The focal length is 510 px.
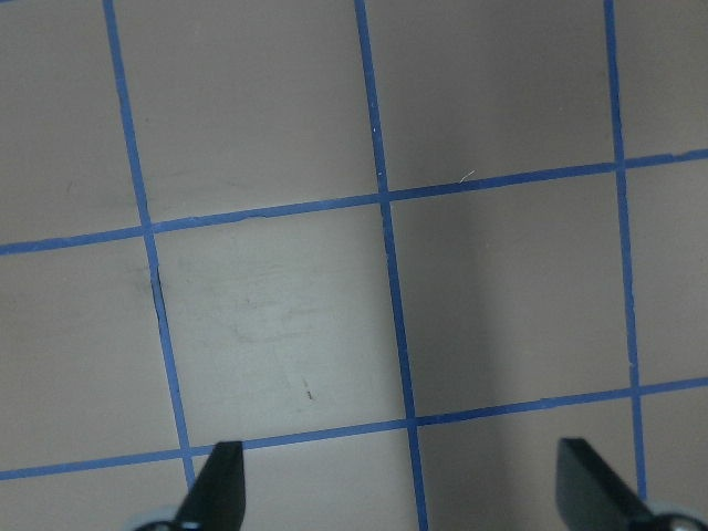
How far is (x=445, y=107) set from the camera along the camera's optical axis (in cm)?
50.7

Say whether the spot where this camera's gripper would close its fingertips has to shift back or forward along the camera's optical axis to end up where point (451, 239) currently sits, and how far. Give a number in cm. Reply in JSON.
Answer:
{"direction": "forward", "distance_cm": 36.2}

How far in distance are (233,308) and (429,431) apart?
0.801 feet

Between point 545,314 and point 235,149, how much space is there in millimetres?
359

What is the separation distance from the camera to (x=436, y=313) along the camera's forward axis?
1.740 ft

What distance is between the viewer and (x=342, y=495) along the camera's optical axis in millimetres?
550

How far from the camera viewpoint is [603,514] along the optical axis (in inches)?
4.59

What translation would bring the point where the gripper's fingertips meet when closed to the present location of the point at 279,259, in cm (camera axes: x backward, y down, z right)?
(-36.0, -6.4, -9.3)

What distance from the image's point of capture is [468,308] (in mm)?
530

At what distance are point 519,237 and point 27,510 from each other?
23.49 inches

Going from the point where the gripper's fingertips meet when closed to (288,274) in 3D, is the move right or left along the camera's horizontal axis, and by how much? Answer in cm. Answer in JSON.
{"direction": "left", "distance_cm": 8.4}

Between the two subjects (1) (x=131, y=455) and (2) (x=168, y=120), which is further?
(1) (x=131, y=455)

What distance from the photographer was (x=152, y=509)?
547 millimetres

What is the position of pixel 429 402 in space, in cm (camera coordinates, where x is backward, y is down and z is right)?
(-54.1, 14.5, 7.5)

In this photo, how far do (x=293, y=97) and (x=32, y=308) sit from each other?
0.341 m

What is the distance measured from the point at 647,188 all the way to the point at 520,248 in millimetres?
142

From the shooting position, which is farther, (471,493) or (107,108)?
(471,493)

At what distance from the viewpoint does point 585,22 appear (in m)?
0.501

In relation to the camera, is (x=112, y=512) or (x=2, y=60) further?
(x=112, y=512)

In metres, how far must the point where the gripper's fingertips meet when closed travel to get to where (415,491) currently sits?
0.436

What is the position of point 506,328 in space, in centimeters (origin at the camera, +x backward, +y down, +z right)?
(-53.3, 6.6, 15.3)

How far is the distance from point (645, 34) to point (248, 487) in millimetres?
616

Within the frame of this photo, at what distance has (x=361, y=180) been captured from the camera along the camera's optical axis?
20.22 inches

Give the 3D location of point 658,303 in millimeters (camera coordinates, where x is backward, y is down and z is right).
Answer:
(-533, 41, 313)

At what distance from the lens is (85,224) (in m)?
0.512
